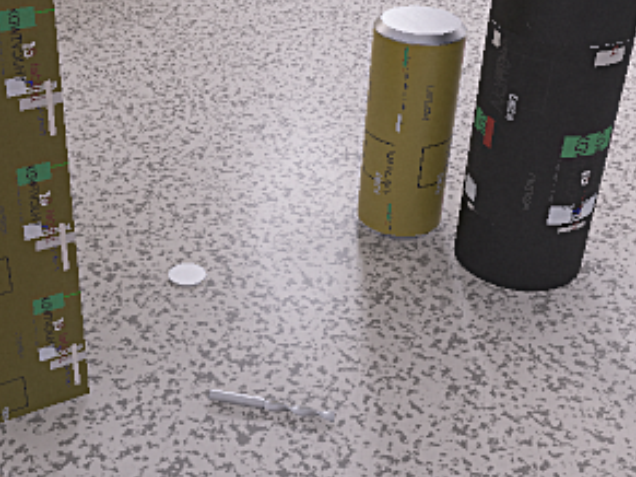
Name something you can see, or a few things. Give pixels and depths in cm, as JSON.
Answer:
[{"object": "bottle", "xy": [560, 31], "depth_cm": 50.7}, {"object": "can", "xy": [409, 119], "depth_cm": 58.2}]

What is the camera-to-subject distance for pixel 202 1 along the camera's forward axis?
3.195 ft

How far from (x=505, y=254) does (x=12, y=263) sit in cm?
28.2

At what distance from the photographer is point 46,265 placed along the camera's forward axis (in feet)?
1.46

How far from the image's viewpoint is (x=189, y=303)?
1.847 feet

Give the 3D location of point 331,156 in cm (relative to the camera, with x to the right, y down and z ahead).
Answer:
(0.9, -5.8, 71.8)

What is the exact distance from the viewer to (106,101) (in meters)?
0.78

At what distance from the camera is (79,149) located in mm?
708

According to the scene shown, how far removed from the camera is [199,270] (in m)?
0.59

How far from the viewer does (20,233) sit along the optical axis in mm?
428

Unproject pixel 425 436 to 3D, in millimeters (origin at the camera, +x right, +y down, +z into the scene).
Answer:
(51, 94, 485)

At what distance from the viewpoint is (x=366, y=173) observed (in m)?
0.62

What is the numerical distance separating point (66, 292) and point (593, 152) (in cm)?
28.7

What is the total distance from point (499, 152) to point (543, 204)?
38 mm
